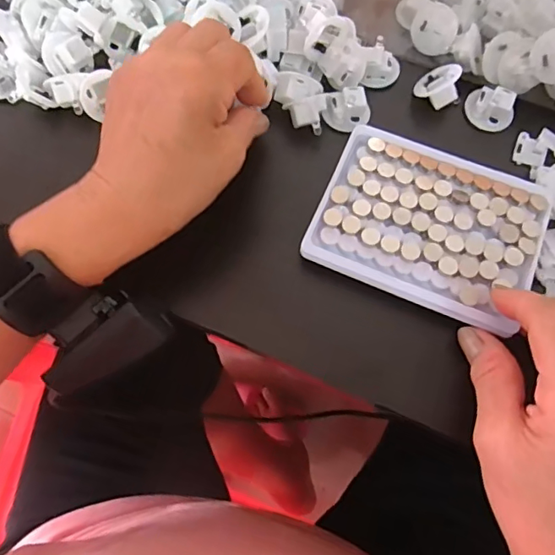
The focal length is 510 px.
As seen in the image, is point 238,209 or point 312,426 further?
point 312,426

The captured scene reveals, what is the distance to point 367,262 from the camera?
0.300 m

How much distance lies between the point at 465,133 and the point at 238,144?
0.174 meters

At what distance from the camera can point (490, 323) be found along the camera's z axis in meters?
0.284

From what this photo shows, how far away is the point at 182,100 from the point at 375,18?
194 millimetres

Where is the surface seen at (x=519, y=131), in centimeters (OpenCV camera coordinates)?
(16.2, -9.8, 33.7)

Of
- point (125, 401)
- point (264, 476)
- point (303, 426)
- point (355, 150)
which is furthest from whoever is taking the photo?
point (303, 426)

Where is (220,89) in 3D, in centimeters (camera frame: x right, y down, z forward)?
(-2.8, -9.1, 24.7)

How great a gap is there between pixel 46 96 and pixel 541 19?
343 millimetres

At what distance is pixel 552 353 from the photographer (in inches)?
8.88

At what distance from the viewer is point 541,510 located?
22.3cm

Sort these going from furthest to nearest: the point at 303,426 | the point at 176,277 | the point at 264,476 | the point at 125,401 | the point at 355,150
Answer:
the point at 303,426 → the point at 264,476 → the point at 125,401 → the point at 176,277 → the point at 355,150

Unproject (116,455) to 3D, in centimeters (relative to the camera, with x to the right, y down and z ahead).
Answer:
(-15.5, 17.1, 50.2)

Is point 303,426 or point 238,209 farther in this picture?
point 303,426

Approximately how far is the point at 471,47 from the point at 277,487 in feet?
2.206

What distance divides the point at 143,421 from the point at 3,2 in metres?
0.376

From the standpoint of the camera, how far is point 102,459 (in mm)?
497

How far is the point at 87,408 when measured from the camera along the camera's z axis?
49.7 cm

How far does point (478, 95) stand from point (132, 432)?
0.428 metres

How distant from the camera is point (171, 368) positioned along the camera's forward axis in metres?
0.532

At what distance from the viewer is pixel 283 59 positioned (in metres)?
0.350

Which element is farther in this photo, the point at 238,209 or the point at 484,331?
the point at 238,209

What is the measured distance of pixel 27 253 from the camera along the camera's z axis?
0.244m
